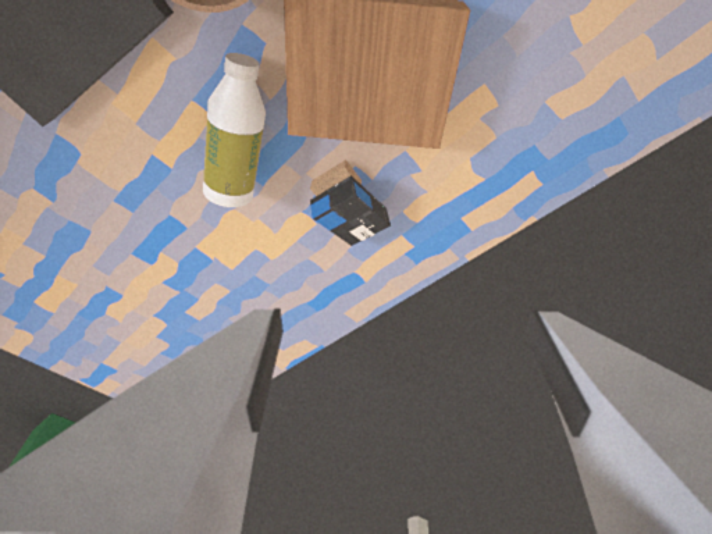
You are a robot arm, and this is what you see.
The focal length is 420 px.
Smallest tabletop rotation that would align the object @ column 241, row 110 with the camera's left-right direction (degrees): 74
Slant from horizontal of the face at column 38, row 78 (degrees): 0
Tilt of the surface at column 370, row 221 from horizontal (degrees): 22
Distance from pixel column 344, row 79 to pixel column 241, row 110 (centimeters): 10.0
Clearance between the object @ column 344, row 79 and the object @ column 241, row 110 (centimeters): 2.5
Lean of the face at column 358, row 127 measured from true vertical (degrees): 90
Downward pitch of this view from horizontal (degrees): 49
